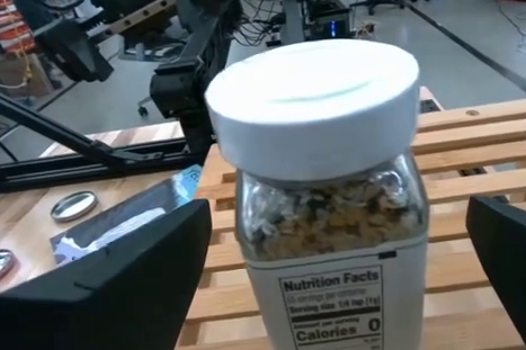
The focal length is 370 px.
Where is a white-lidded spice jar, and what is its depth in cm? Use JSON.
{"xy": [314, 101], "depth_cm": 6.6}
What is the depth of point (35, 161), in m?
0.638
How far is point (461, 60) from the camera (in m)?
2.659
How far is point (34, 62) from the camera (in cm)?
322.0
